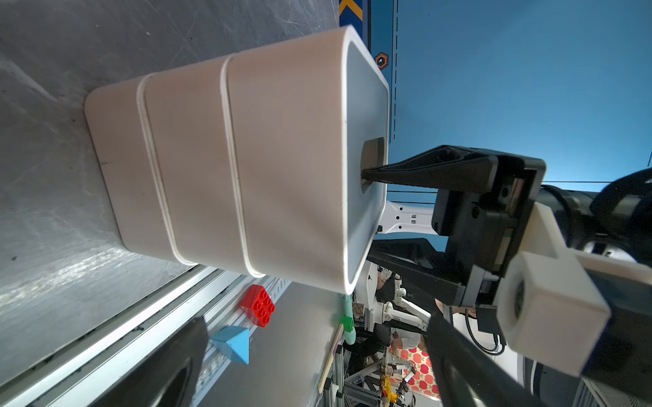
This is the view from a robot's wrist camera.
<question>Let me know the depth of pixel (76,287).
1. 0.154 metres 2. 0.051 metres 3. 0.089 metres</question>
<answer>1</answer>
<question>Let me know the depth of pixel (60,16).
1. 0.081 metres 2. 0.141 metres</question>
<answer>2</answer>
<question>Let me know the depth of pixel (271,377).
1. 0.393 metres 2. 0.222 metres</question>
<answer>1</answer>
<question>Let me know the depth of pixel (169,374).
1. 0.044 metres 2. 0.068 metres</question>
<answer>2</answer>
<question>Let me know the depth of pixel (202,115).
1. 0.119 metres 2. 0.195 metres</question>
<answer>1</answer>
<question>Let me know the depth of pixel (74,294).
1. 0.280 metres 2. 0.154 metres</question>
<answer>2</answer>
